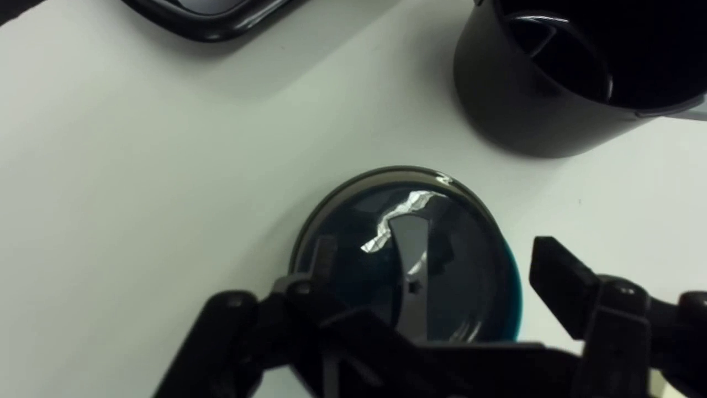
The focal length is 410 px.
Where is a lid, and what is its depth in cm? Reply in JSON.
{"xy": [421, 267], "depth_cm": 18.9}
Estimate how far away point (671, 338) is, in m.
0.112
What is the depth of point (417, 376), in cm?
7.6
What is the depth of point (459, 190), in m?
0.203
